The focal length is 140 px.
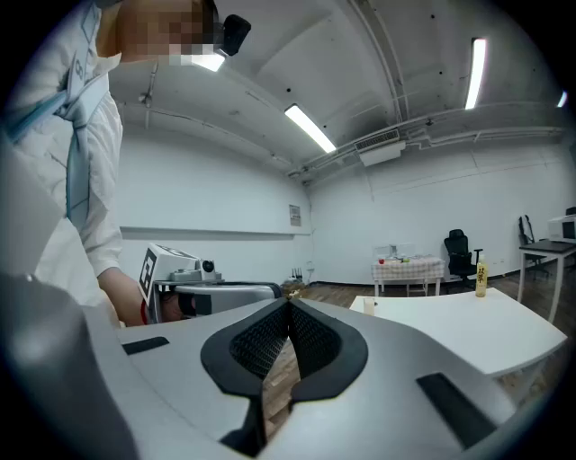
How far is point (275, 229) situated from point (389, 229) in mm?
2463

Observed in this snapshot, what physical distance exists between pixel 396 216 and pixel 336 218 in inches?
56.07

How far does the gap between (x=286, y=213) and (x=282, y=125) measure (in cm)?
186.7

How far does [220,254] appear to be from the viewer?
81.85 inches

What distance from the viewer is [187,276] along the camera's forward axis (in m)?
0.136

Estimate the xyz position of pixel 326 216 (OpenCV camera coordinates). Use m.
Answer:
(0.994, -0.399, 3.588)

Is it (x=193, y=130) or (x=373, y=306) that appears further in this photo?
(x=193, y=130)

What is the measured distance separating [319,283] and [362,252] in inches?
57.51

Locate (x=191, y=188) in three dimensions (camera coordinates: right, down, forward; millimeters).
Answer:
(-1503, -656, 1780)

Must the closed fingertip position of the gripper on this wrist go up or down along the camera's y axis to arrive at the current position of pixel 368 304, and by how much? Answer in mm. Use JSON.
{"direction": "down", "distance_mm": 296}

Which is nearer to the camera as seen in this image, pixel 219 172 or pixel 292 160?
pixel 219 172

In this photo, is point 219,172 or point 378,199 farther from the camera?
point 378,199

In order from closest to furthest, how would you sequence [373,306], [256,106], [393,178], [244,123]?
[373,306], [256,106], [244,123], [393,178]

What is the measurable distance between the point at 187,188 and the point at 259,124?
63.90 inches

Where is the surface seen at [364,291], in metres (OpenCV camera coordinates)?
(1.621, 1.321, 2.607)

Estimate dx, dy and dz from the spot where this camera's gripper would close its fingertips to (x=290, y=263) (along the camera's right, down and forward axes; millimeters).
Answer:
(29, 725, 3063)

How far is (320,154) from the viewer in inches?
116.29

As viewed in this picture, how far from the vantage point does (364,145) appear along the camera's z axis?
2.141m

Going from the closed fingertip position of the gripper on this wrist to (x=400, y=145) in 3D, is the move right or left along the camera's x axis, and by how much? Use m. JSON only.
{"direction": "right", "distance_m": 2.134}

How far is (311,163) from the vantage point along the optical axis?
124.63 inches

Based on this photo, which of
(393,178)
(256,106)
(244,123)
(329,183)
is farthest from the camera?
(329,183)

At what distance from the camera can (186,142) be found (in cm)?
171.9

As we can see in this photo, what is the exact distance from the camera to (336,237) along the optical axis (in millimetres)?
3375

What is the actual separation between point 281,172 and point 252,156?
846 millimetres

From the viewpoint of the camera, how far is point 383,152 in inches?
86.26

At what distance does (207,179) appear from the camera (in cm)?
197.2

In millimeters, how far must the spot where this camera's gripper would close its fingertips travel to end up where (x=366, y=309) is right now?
663
